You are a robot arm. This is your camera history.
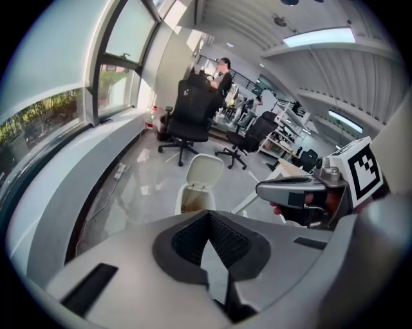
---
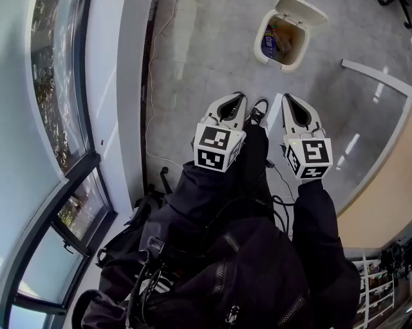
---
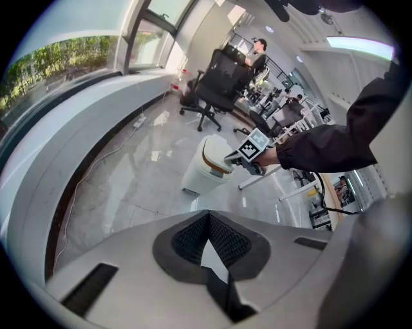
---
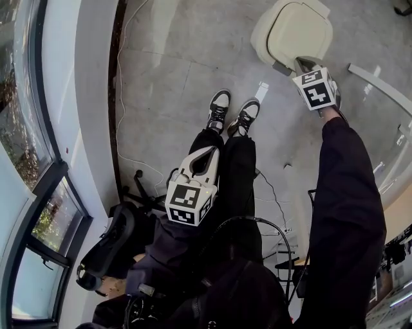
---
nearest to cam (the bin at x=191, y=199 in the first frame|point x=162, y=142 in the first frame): bin at x=191, y=199 in the first frame
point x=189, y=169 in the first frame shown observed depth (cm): 53
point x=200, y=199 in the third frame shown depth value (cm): 75
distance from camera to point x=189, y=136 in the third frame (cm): 108
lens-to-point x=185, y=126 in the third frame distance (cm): 115
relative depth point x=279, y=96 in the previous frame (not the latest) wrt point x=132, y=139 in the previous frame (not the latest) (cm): 228
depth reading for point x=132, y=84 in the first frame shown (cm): 103
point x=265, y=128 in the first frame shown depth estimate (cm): 146
